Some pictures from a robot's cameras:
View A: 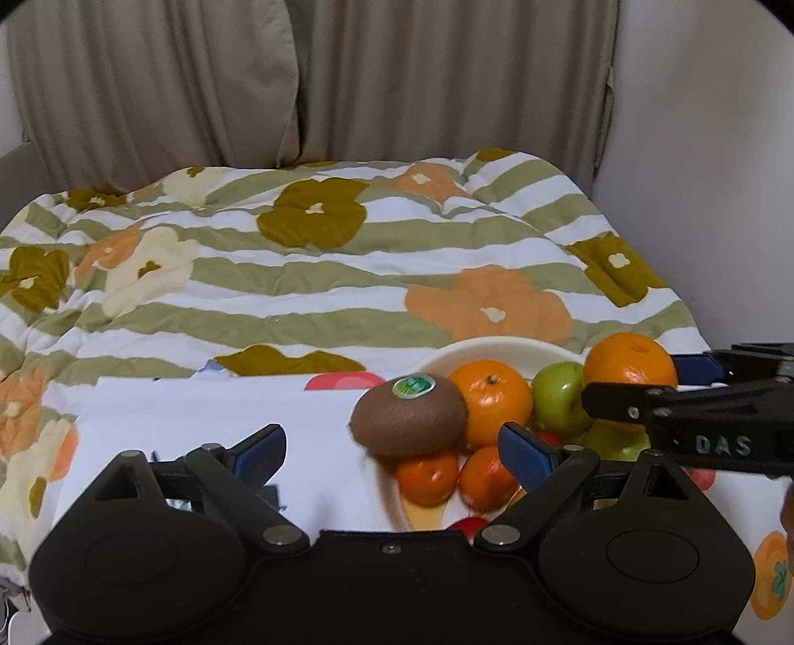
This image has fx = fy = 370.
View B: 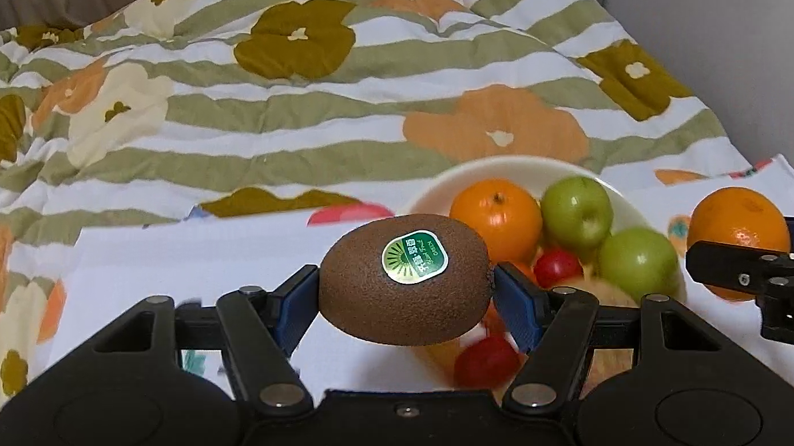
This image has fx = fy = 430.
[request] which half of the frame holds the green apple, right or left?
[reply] right
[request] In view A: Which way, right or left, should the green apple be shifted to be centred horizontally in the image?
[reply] left
